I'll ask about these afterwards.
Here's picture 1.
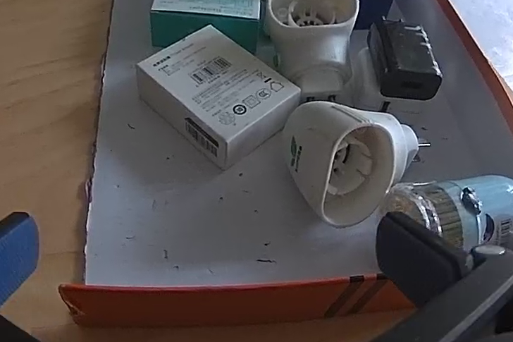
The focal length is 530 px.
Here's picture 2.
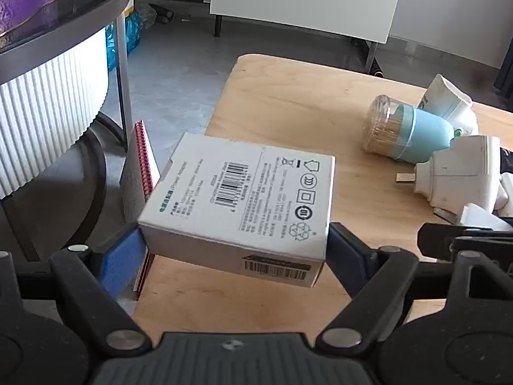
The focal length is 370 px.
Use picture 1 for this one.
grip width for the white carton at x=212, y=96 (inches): 3.1
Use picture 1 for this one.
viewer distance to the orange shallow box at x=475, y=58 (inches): 11.2
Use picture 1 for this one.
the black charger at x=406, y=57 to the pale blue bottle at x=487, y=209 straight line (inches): 3.8
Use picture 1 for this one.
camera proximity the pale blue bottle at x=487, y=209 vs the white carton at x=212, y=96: pale blue bottle
